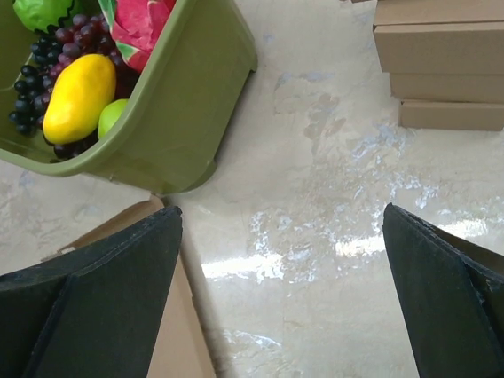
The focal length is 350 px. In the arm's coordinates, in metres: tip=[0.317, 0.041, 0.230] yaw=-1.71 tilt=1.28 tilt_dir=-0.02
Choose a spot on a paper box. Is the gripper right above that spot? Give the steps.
Paper box: at (181, 355)
Spot straight below the gripper: (359, 266)
Gap right in the picture ≈ -0.193 m
Gap up in the picture ≈ -0.086 m
Picture right, in the arm's axes = (cos(yaw), sin(yaw)) = (cos(-1.71), sin(-1.71)) = (-0.139, -0.990)
Picture up, in the arm's axes = (-sin(yaw), cos(yaw)) = (0.990, -0.139)
Move = gap right · picture right + gap up · picture up = -0.193 · (-0.139, -0.990) + (-0.086) · (0.990, -0.139) = (-0.058, 0.203) m
Target = tip + move = (0.317, 0.041) + (-0.058, 0.203) = (0.259, 0.244) m
Length of the move = √((-0.058)² + 0.203²) = 0.211 m
Lined up (within 0.02 m)? 0.211 ≥ 0.02, so no
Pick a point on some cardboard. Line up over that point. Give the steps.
Cardboard: at (478, 116)
Spot straight below the gripper: (359, 266)
Gap right in the picture ≈ 0.119 m
Gap up in the picture ≈ 0.121 m
Picture right, in the arm's axes = (cos(yaw), sin(yaw)) = (cos(-1.71), sin(-1.71)) = (-0.139, -0.990)
Picture up, in the arm's axes = (-sin(yaw), cos(yaw)) = (0.990, -0.139)
Move = gap right · picture right + gap up · picture up = 0.119 · (-0.139, -0.990) + 0.121 · (0.990, -0.139) = (0.103, -0.135) m
Target = tip + move = (0.317, 0.041) + (0.103, -0.135) = (0.420, -0.094) m
Length of the move = √(0.103² + (-0.135)²) = 0.170 m
Lined up before the move (within 0.02 m)? 0.170 ≥ 0.02, so no
